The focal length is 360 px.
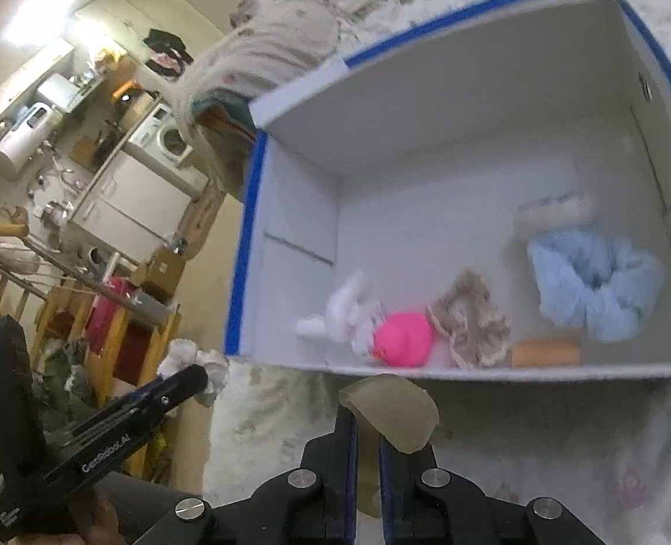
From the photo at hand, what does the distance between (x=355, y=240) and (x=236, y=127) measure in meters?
0.395

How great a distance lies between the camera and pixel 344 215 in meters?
0.396

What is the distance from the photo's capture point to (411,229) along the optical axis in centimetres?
32.9

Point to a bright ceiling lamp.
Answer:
(44,10)

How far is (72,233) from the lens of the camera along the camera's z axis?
1.999 metres

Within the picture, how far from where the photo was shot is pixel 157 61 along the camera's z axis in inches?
98.80

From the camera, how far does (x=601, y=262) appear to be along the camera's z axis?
18.6cm

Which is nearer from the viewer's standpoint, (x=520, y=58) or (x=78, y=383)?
(x=520, y=58)

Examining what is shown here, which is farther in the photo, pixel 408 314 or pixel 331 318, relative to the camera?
pixel 331 318

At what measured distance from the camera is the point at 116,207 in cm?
225.3

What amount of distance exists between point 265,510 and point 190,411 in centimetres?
150.6

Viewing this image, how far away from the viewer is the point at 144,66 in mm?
2439

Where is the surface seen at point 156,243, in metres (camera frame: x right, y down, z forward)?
(-1.338, -0.251, 2.452)

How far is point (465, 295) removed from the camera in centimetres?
26.8

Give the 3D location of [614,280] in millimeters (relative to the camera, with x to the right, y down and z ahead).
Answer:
(171, -1, 173)

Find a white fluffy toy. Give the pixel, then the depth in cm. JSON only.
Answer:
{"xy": [341, 311], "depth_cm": 30.8}

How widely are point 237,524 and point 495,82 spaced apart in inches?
12.21

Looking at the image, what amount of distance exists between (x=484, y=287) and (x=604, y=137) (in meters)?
0.171

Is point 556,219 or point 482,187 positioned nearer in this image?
point 556,219
